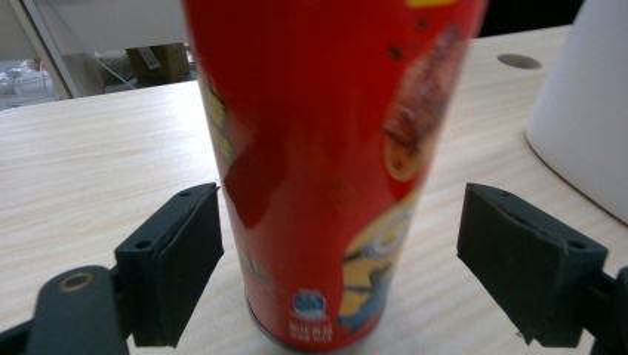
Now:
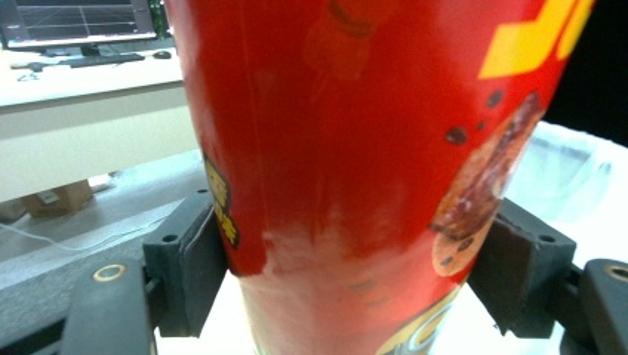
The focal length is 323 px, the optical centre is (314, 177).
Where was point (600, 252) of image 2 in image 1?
out of view
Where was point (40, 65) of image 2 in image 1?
out of view
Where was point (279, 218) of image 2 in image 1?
moved
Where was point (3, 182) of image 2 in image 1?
[116, 29]
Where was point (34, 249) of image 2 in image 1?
hidden
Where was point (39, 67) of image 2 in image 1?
out of view
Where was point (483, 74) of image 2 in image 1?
moved
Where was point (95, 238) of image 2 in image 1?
hidden
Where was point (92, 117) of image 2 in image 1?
out of view
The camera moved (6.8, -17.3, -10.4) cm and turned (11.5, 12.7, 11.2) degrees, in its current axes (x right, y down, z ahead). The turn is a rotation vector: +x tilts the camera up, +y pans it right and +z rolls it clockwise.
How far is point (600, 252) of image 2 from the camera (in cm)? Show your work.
Same point in image 1: out of view, so can't triangulate
Depth by eye ≈ 25.8 cm
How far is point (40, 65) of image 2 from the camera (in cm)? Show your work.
Same point in image 1: out of view, so can't triangulate
Depth by eye ≈ 131.8 cm
